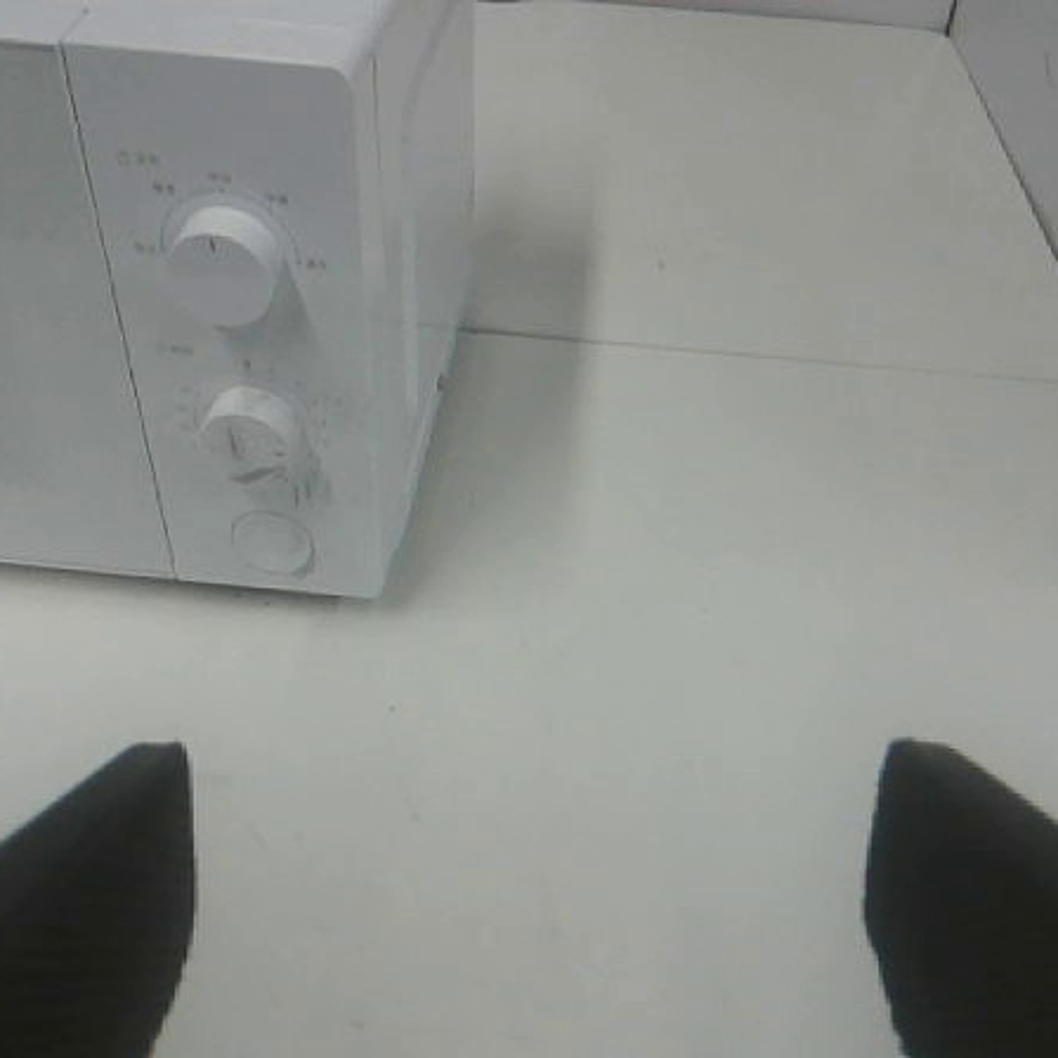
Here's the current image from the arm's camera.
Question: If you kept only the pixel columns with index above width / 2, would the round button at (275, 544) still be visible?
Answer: no

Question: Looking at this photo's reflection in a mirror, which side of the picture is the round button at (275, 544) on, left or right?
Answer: right

